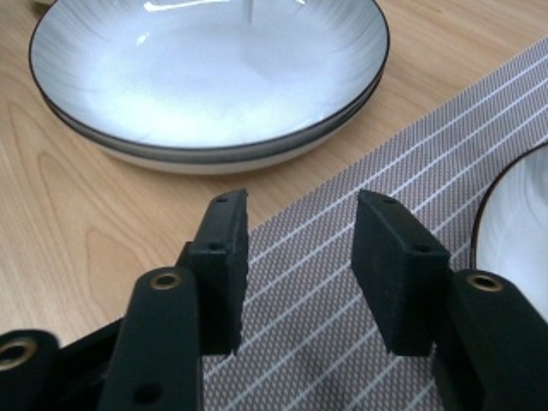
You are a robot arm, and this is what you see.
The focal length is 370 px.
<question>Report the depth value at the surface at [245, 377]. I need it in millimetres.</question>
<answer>130</answer>
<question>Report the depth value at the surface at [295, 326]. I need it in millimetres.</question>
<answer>141</answer>
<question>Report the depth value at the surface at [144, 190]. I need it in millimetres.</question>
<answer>175</answer>
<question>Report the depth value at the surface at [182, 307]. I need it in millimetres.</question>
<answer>62</answer>
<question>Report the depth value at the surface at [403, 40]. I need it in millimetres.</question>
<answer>255</answer>
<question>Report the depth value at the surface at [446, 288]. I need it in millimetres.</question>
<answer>71</answer>
